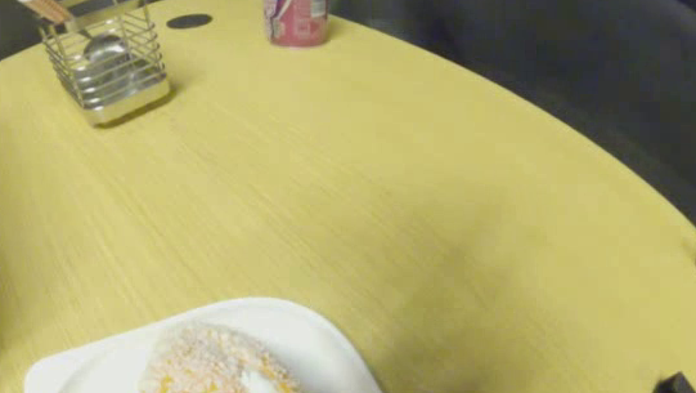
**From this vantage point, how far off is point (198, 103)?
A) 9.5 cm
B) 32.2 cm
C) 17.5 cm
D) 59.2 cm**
B)

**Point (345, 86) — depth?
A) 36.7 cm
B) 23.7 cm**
A)

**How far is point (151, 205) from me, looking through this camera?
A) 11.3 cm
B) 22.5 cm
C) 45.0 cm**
B)

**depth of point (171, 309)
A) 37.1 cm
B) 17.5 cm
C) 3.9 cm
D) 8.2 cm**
B)

